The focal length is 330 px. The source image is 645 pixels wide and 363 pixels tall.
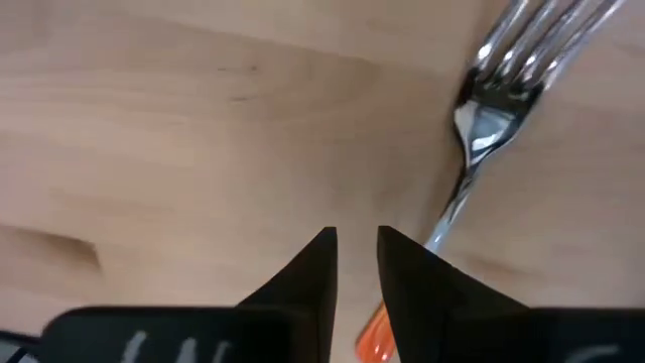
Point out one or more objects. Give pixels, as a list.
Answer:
- orange handle (373, 336)
- fork (483, 125)

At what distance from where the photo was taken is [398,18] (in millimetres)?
91

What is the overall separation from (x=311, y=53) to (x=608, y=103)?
8.9cm

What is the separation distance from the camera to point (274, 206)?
132mm

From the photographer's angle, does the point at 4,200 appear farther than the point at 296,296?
Yes

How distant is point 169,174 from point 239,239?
4.0 cm

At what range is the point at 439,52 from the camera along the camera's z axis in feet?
0.31

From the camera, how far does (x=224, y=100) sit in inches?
4.34

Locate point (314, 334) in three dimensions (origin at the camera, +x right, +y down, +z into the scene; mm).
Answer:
(-2, 25, 54)

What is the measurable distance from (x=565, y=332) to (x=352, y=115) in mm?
84

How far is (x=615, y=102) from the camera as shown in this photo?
0.09 metres

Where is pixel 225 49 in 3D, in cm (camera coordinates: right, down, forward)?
(-3.1, -4.2, 10.1)

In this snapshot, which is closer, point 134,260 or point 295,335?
point 295,335

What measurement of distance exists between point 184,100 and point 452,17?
88 mm

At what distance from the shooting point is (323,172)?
0.12m

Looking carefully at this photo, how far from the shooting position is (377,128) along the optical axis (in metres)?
0.11

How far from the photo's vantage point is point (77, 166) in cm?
13.4

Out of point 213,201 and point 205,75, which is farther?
point 213,201
